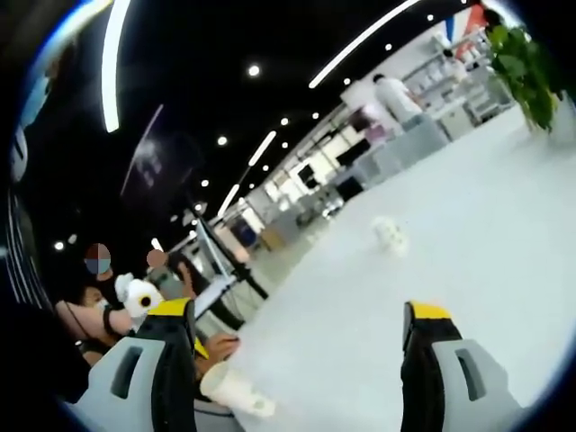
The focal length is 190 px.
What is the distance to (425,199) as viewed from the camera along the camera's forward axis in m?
0.488

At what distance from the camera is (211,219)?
16.200 ft

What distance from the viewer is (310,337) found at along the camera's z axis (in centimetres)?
33.1

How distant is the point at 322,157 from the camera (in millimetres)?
5228

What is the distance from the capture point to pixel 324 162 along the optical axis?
17.143 feet

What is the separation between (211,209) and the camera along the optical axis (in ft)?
16.081

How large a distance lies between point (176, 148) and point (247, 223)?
4.654m

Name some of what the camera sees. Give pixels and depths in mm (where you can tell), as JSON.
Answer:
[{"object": "cup", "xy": [389, 232], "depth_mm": 387}, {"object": "potted green plant", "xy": [526, 67]}]

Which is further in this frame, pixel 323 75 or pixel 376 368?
pixel 323 75

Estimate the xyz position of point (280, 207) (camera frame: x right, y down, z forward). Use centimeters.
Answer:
(-47.8, -32.5, 518.6)

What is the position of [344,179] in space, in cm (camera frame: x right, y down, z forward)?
(111.6, -96.1, 445.4)

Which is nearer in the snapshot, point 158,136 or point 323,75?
point 158,136

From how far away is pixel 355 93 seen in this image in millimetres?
4028

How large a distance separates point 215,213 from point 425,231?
5.239 meters

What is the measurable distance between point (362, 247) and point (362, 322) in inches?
11.31

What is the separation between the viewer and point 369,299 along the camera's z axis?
324 mm

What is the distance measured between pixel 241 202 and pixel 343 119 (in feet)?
12.410

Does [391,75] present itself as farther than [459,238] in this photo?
Yes
